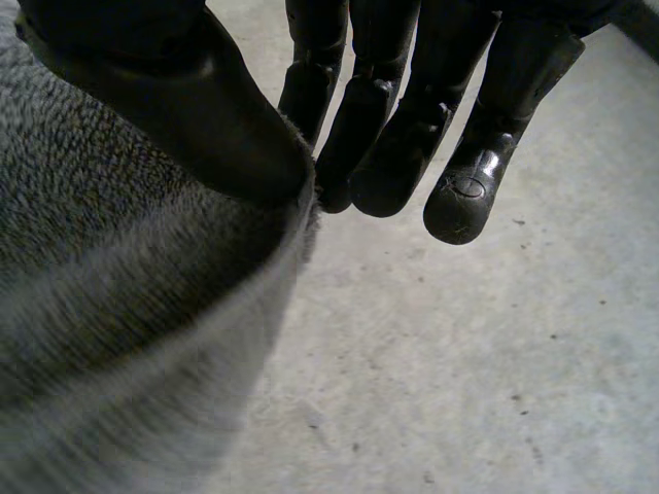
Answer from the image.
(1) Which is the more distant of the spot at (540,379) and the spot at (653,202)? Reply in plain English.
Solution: Out of the spot at (540,379) and the spot at (653,202), the one further from the camera is the spot at (653,202).
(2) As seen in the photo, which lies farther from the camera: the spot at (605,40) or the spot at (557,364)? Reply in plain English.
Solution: Between the spot at (605,40) and the spot at (557,364), the greater distance from the camera belongs to the spot at (605,40).
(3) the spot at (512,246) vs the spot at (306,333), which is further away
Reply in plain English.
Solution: Between the spot at (512,246) and the spot at (306,333), the more distant from the lens is the spot at (512,246).
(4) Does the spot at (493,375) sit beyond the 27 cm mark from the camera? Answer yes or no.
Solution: yes
